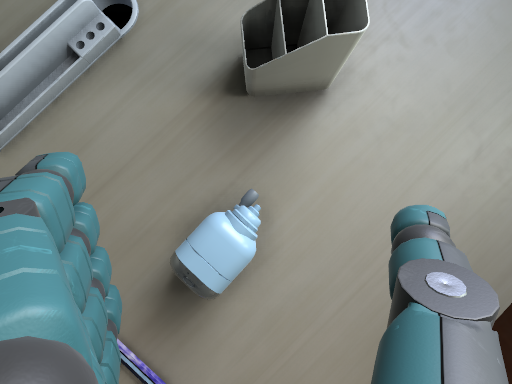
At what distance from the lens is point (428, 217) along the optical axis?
155mm

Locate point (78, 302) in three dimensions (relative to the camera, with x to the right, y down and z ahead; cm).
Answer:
(-6.7, 4.2, 11.3)

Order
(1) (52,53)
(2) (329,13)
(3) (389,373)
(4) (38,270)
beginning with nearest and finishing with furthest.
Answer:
(4) (38,270) → (3) (389,373) → (2) (329,13) → (1) (52,53)

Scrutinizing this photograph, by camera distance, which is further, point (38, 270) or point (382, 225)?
point (382, 225)

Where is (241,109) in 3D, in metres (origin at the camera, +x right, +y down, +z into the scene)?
(-0.018, -0.102, 0.368)

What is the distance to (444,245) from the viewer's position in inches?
5.13

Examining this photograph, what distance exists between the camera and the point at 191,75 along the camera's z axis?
370mm

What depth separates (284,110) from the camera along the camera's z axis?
369 mm

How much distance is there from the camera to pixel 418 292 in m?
0.104

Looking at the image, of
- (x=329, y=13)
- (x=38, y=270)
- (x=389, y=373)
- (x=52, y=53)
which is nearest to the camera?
(x=38, y=270)

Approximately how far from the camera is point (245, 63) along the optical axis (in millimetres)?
301

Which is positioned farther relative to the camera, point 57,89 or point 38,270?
point 57,89

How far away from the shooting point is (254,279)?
35.4 centimetres

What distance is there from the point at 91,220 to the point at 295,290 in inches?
10.26

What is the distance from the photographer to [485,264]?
0.360 meters

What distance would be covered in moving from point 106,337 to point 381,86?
15.01 inches

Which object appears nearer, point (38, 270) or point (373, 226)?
point (38, 270)

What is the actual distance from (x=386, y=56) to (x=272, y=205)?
236 mm

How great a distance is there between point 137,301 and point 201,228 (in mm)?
146

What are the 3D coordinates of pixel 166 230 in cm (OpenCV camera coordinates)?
(-10.7, 4.6, 35.6)

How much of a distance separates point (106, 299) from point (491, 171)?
0.433m

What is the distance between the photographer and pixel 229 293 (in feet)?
1.157

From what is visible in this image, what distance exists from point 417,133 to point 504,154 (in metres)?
0.111
